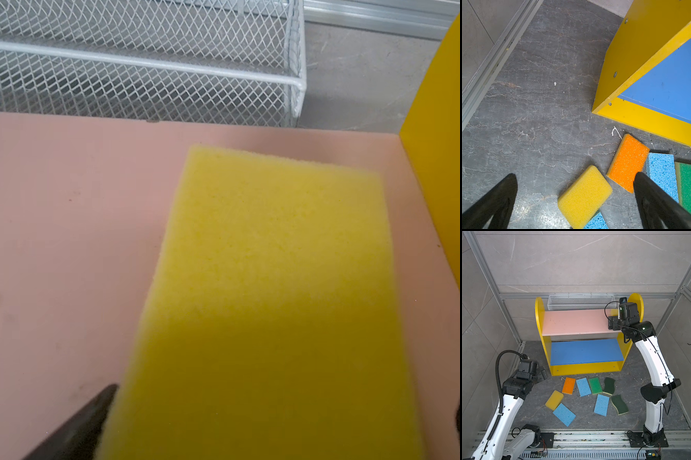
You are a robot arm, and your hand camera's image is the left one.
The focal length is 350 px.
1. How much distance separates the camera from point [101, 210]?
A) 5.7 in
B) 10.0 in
A
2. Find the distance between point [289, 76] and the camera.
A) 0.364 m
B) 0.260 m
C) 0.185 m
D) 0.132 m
C
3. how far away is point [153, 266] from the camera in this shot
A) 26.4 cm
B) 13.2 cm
B
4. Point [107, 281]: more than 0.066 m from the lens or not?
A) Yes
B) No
A
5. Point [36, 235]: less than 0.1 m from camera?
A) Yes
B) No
B
